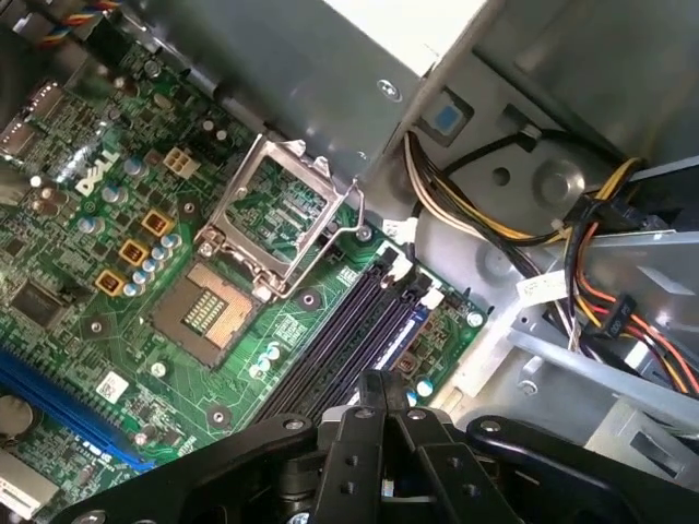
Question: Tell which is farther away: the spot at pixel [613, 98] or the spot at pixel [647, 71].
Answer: spot at pixel [613, 98]

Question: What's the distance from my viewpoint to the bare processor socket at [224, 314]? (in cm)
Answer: 21.5

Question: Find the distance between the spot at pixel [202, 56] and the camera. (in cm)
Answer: 19.3

